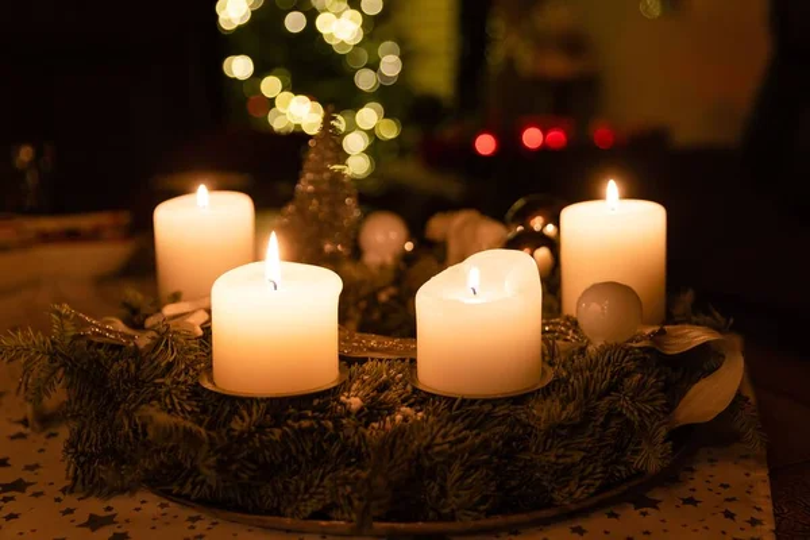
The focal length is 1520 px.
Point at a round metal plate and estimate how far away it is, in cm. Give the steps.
Position in the image: (315, 390)
Endpoints: (204, 388), (347, 377)
Span in pixels = √((347 - 204)² + (388 - 377)²) = 143 px
Physical span ≈ 8.1 cm
Depth = focal length × physical span / span in pixels = 1520 × 8.1 / 143 = 86.1 cm
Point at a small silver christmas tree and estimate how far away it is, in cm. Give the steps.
Position in the image: (321, 204)
Endpoints: (315, 263), (332, 110)
Span in pixels = √((332 - 315)² + (263 - 110)²) = 154 px
Physical span ≈ 11.8 cm
Depth = focal length × physical span / span in pixels = 1520 × 11.8 / 154 = 116.5 cm
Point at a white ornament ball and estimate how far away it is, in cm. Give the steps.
Position in the image: (609, 312)
Endpoints: (577, 312), (640, 312)
Span in pixels = 640 - 577 = 63 px
Physical span ≈ 3.7 cm
Depth = focal length × physical span / span in pixels = 1520 × 3.7 / 63 = 89.3 cm
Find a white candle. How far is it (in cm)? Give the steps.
Position in the image: (274, 327)
Endpoints: (257, 393), (292, 263)
Span in pixels = √((292 - 257)² + (393 - 263)²) = 135 px
Physical span ≈ 7.4 cm
Depth = focal length × physical span / span in pixels = 1520 × 7.4 / 135 = 83.3 cm
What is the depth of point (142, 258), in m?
1.338
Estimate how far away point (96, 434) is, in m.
0.860
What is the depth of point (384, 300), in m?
1.096
